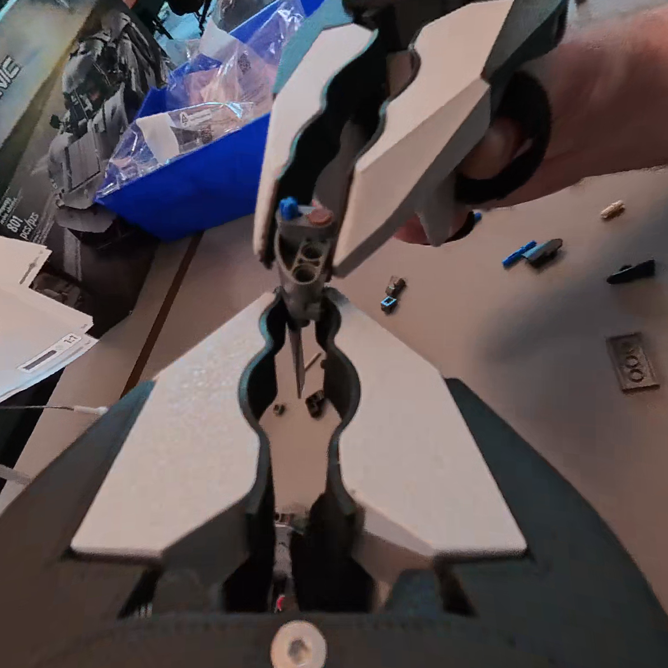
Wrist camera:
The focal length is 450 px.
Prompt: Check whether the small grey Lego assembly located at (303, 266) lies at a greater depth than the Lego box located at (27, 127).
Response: No.

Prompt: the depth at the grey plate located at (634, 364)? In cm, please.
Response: Roughly 25.0 cm from the viewpoint.

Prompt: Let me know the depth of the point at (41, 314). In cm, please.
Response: That's 32.0 cm.

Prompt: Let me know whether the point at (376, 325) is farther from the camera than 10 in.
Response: No.

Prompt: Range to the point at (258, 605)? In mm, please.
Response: 262 mm from the camera.

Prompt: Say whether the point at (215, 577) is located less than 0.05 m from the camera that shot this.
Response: No.

